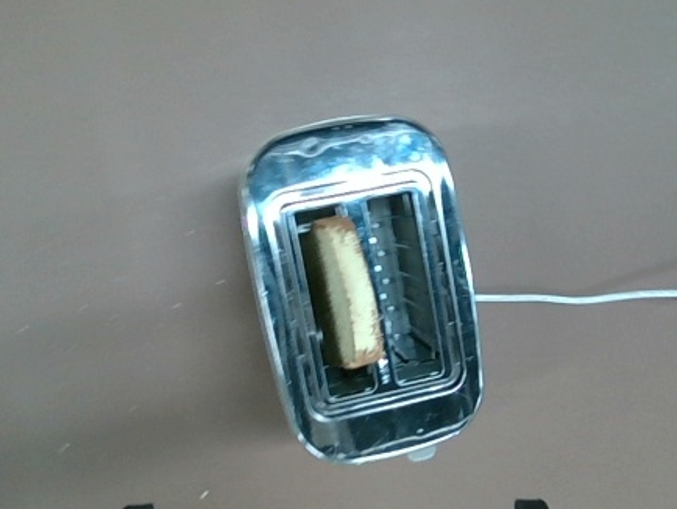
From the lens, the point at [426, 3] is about 59.7 centimetres away.
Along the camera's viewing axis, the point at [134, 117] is 57.8 centimetres out.
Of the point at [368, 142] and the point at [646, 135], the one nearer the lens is the point at [368, 142].
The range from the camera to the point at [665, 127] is 63.0 centimetres.
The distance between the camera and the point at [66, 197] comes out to 57.7 centimetres.
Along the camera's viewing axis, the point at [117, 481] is 59.8 centimetres out.
